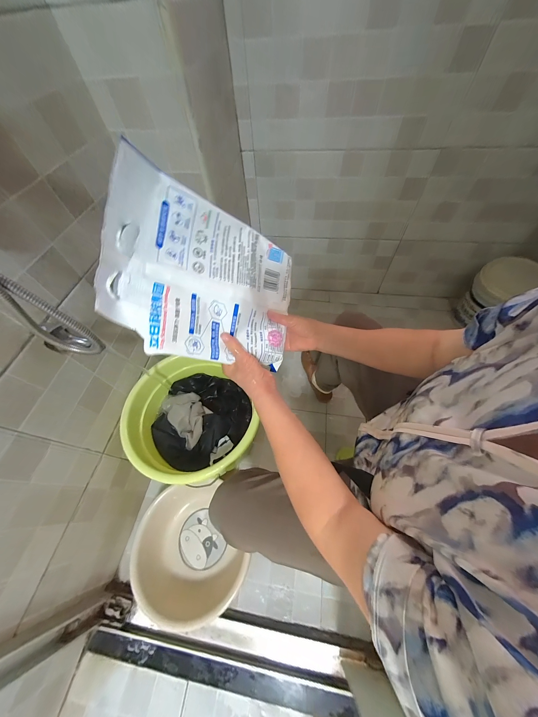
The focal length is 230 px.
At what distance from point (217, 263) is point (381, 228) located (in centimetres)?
88.4

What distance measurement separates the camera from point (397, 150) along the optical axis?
30.69 inches

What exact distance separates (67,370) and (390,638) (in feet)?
2.048

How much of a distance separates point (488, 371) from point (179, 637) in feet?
2.955

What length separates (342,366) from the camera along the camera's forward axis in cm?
59.5

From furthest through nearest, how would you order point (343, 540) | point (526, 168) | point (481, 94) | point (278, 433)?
point (526, 168) > point (481, 94) > point (278, 433) > point (343, 540)

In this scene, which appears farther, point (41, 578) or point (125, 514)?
point (125, 514)

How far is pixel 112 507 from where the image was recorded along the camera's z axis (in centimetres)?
63.2

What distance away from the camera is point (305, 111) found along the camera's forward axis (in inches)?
30.31

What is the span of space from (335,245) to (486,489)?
1.071 meters

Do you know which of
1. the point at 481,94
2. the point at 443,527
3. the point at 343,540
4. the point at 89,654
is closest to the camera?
the point at 443,527

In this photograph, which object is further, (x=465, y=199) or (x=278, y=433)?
(x=465, y=199)

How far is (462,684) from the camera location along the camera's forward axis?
0.129 m

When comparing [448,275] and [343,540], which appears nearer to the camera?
[343,540]

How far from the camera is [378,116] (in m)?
0.694

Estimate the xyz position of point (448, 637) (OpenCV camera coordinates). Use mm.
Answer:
(110, 172, 143)

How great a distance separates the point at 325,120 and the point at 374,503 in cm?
109.5

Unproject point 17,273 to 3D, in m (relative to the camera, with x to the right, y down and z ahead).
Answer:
(-0.410, -0.138, 0.379)

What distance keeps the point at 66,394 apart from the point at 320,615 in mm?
853

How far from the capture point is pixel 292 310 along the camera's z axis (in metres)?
1.208

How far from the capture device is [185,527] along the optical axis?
74.2cm

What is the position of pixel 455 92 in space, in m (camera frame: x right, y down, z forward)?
(0.541, -0.772, 0.675)

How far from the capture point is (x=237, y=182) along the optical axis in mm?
858
